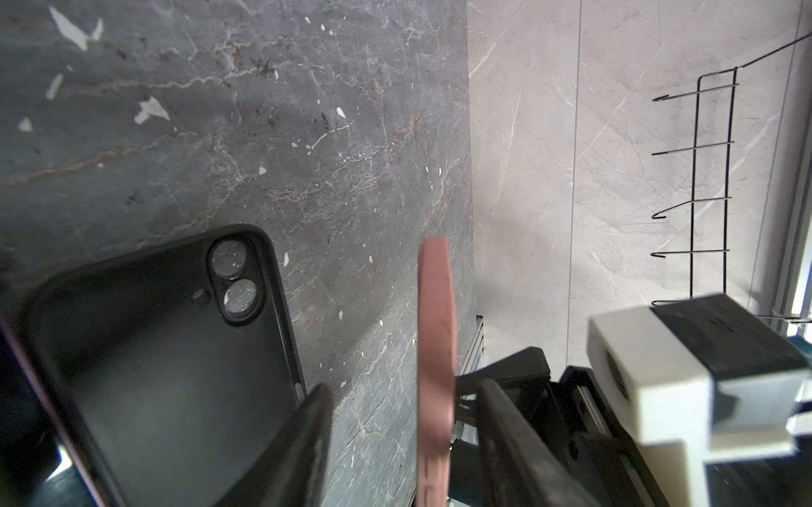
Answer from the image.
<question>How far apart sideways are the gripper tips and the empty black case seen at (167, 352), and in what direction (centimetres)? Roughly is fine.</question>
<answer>It's 9 centimetres to the left.</answer>
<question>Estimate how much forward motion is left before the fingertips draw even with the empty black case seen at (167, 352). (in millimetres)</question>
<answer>Close to 14 millimetres.</answer>
